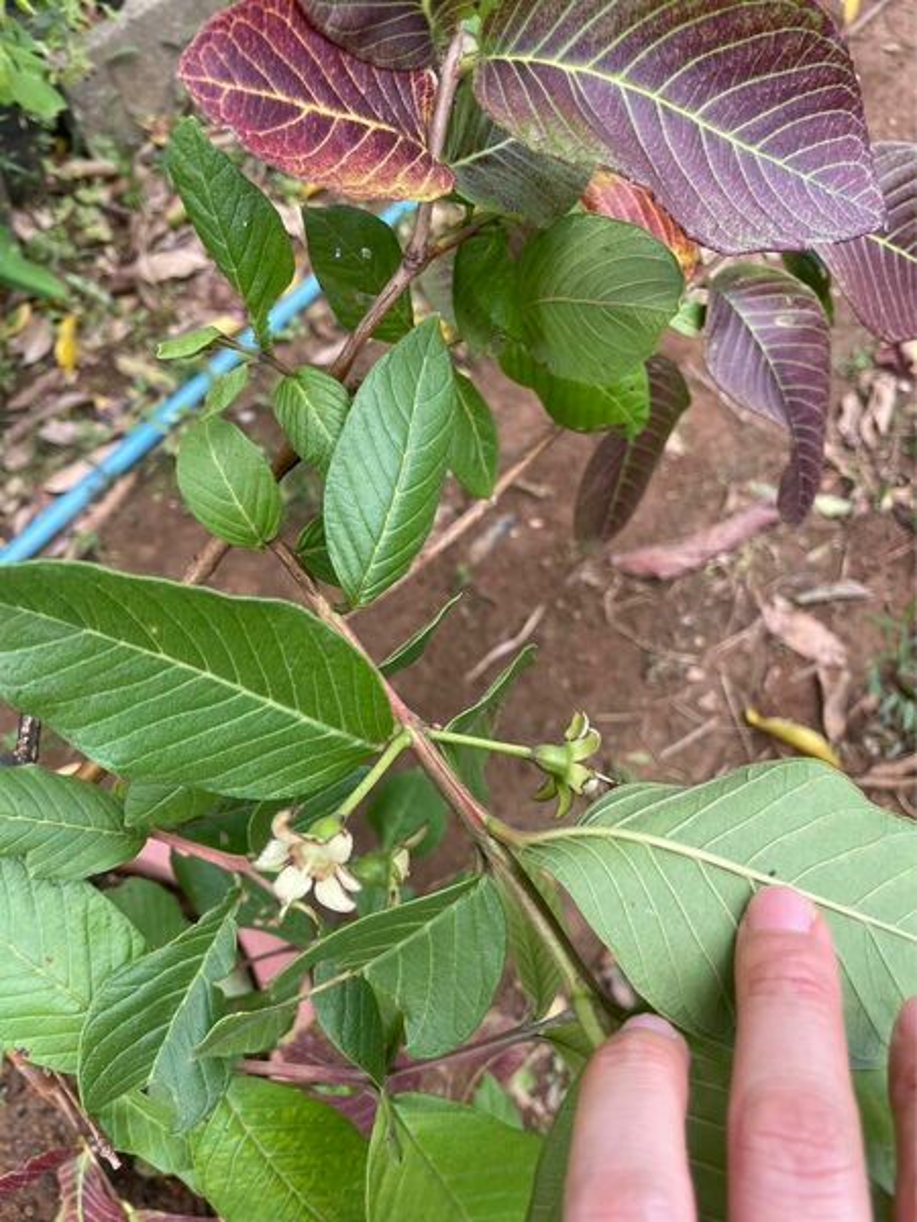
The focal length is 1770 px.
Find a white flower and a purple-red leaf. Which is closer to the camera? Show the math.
White flower: pixel (310, 864), depth: about 34.5 cm
Purple-red leaf: pixel (775, 365), depth: about 46.8 cm
Compare the depths: 34.5 < 46.8
Answer: white flower
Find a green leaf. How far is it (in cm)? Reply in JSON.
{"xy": [390, 465], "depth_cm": 38.1}
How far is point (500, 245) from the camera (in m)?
0.426
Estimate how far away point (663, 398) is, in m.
0.542
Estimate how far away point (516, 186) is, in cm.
39.0
